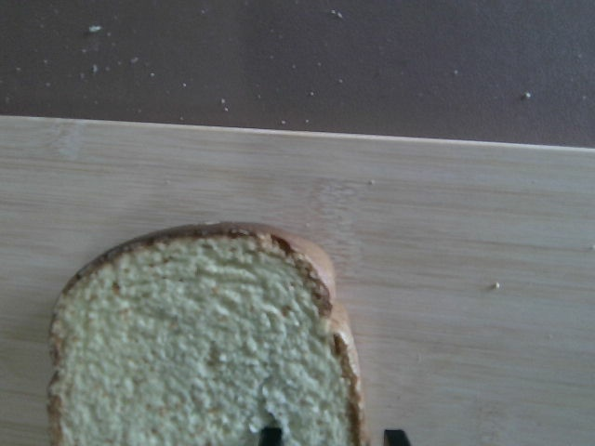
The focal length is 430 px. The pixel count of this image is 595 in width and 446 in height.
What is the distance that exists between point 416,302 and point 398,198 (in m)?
0.038

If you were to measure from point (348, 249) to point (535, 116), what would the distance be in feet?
0.290

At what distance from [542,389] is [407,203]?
8.2 centimetres

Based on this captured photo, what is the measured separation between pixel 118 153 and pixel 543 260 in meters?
0.162

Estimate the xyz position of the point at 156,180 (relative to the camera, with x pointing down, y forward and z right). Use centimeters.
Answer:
(-1.6, 16.6, -5.5)

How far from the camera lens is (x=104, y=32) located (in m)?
0.183

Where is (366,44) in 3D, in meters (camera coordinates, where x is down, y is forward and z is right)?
(-0.070, 0.170, 0.027)

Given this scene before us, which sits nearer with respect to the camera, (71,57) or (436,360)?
(436,360)

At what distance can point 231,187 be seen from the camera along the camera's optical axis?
6.42 inches

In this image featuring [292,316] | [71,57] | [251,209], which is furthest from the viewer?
[71,57]

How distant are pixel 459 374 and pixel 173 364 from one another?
0.335ft

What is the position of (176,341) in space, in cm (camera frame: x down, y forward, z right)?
(4.1, 14.7, -4.2)

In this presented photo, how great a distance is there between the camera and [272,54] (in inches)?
6.88

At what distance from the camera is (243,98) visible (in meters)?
0.177

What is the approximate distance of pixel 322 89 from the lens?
0.173m

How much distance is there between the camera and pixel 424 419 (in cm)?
15.8

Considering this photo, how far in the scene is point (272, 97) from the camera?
176 mm

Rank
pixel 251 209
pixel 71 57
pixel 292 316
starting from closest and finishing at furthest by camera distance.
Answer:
1. pixel 292 316
2. pixel 251 209
3. pixel 71 57

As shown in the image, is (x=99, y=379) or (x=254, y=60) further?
(x=254, y=60)

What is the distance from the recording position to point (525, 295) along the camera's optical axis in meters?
0.152

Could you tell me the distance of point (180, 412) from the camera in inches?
5.84
